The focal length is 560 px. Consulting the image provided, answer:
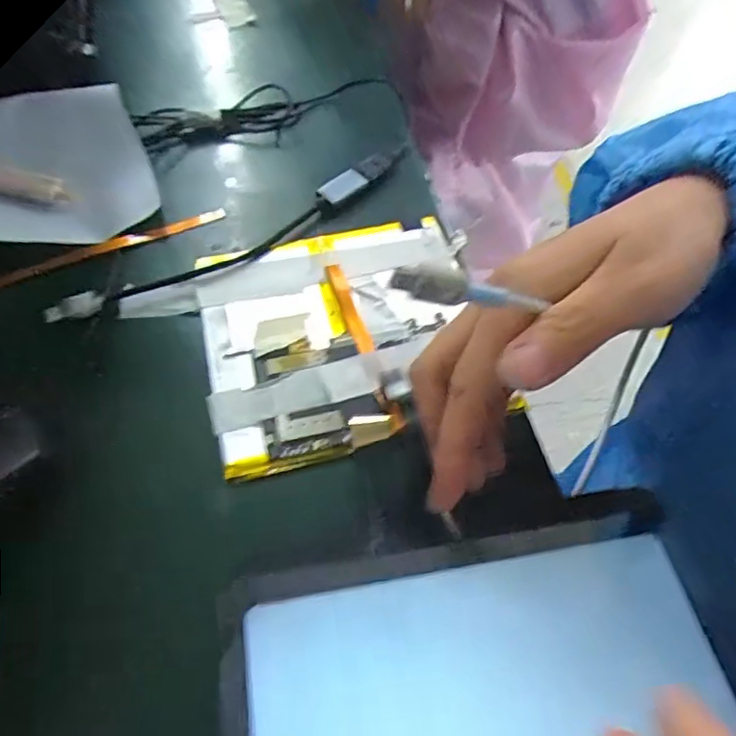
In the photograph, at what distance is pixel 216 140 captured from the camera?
1.161ft

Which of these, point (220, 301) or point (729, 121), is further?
point (220, 301)

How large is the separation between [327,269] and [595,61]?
1.190 ft

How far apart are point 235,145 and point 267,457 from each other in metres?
0.221

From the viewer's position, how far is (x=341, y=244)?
0.295 meters

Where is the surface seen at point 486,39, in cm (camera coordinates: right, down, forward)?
(11.4, -31.7, 54.4)

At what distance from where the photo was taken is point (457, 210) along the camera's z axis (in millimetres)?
688

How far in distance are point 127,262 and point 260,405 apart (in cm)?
12.5

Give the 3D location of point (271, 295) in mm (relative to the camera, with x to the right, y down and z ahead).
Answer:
(-47, -36, 276)

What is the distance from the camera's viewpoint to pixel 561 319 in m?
0.167

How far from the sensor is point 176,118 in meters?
0.345

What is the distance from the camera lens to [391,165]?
33.0cm

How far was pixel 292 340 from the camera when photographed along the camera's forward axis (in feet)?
0.851

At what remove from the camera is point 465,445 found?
180 mm

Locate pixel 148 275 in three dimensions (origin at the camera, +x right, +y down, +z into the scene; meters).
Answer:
(-0.118, -0.050, 0.303)

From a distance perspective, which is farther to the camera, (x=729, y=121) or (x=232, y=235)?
(x=232, y=235)

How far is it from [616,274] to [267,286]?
16.6 centimetres

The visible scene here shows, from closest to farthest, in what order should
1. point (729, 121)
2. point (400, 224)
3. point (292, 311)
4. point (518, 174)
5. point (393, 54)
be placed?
1. point (729, 121)
2. point (292, 311)
3. point (400, 224)
4. point (393, 54)
5. point (518, 174)

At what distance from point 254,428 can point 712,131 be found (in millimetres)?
209

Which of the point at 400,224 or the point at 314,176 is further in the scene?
the point at 314,176

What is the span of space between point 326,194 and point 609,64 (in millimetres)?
334

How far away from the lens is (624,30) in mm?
470

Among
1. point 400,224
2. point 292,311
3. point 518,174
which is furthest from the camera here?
point 518,174
